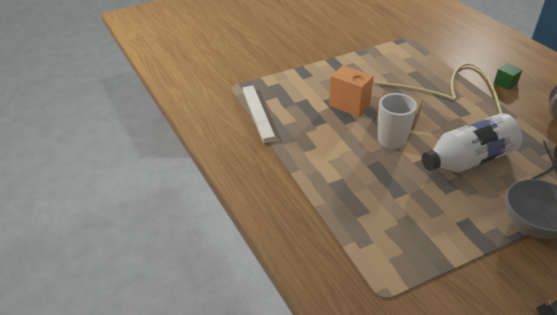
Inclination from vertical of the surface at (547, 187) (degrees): 11
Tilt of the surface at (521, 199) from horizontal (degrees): 53
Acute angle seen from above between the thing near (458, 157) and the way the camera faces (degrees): 66
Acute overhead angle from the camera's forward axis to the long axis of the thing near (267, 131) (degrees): 14
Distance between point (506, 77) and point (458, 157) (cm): 30
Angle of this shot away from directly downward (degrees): 48
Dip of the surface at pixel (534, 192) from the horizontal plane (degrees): 63
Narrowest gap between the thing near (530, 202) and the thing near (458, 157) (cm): 7
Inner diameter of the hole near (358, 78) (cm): 2
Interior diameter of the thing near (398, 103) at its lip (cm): 5
